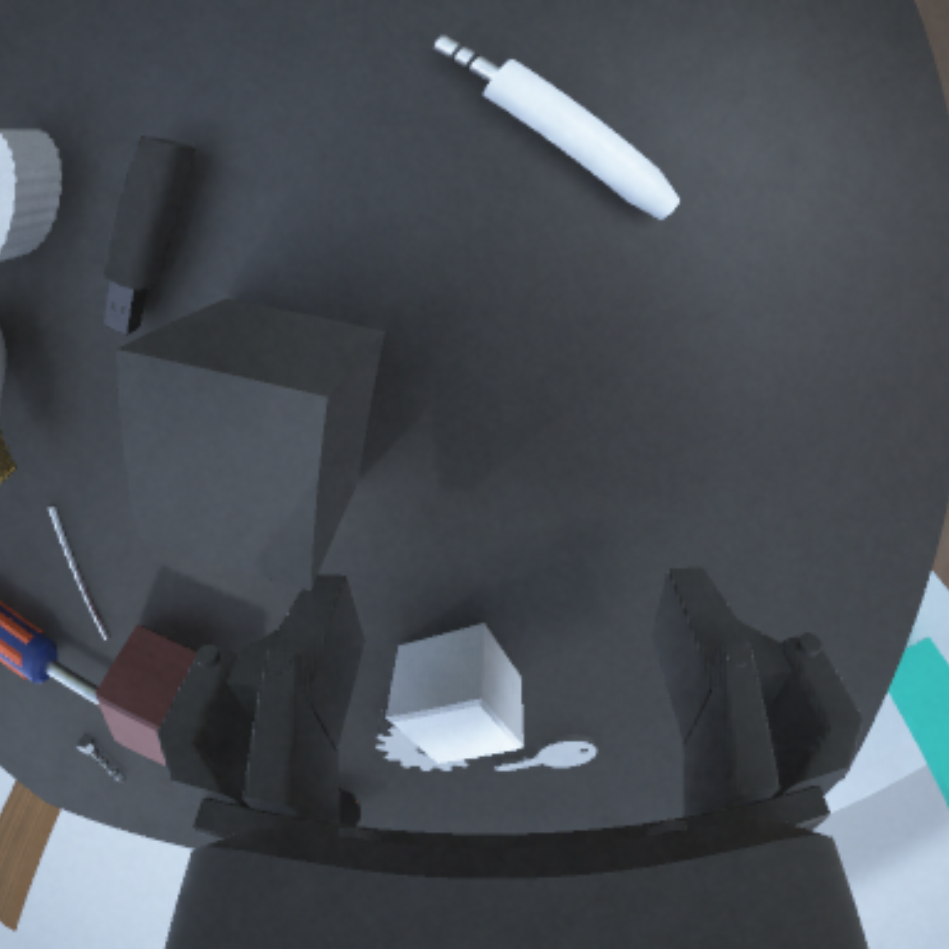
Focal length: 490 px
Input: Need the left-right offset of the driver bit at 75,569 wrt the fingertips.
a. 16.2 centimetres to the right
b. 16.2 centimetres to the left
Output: b
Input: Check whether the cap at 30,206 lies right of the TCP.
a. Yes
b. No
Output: b
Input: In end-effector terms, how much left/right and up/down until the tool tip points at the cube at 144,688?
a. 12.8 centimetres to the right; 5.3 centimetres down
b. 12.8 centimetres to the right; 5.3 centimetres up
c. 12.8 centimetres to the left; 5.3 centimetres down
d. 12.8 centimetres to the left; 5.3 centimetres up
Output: c
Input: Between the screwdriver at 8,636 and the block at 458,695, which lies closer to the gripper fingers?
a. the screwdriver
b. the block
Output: b
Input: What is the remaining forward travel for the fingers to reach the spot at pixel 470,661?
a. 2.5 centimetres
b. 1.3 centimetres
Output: b
